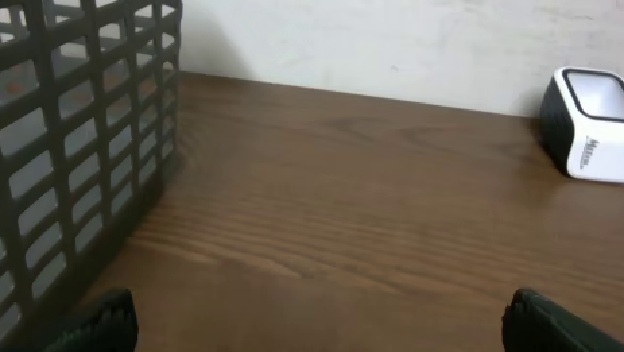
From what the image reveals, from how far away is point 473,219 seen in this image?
1.311 ft

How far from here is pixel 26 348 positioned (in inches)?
2.65

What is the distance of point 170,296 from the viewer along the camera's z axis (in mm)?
302

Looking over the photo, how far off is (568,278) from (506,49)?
32.4 cm

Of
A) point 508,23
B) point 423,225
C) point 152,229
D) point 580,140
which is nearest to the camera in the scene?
point 152,229

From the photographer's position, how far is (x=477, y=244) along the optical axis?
0.371 metres

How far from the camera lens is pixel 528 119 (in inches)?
23.36

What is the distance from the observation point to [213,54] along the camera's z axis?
0.612 meters

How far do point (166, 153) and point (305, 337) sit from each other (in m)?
0.186

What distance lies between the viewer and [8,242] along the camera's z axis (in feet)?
0.652

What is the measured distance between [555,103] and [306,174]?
0.992ft

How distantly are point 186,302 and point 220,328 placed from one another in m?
0.032

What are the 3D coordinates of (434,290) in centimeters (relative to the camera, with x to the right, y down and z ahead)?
(9.0, 8.4, 32.4)

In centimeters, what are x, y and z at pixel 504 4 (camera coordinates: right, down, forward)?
(23.6, -21.0, 52.3)

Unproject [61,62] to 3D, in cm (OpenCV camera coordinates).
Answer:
(-12.1, -5.4, 20.8)

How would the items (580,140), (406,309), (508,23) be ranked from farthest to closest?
(508,23) > (580,140) > (406,309)

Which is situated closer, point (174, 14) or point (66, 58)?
point (66, 58)

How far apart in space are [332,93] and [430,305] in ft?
1.200

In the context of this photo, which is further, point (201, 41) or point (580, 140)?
point (201, 41)

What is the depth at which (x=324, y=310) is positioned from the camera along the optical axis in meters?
0.303

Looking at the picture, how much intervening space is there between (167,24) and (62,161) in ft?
0.415

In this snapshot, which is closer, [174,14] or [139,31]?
[139,31]

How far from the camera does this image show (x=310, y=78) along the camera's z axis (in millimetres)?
613
